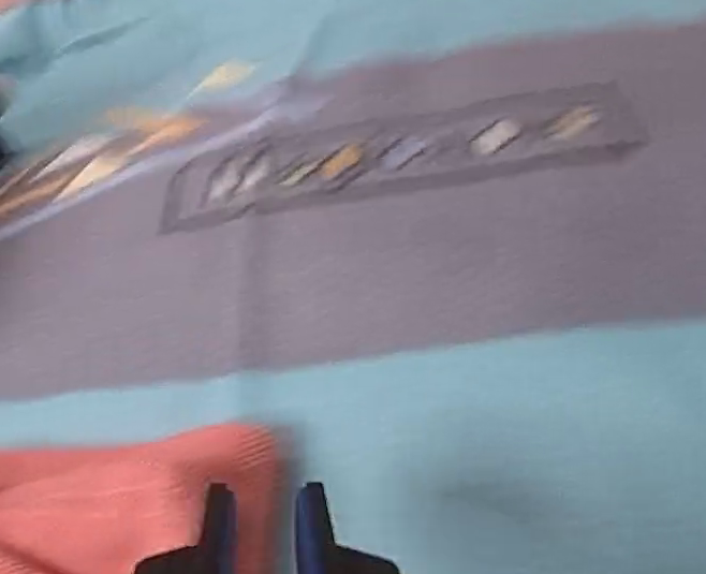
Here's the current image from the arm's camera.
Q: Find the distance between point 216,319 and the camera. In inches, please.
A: That's 8.0 inches.
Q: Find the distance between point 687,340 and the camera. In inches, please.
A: That's 6.4 inches.
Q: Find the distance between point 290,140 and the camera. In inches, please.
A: That's 9.8 inches.
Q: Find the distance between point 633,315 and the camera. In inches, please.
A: That's 6.7 inches.
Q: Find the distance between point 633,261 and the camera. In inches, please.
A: That's 7.1 inches.
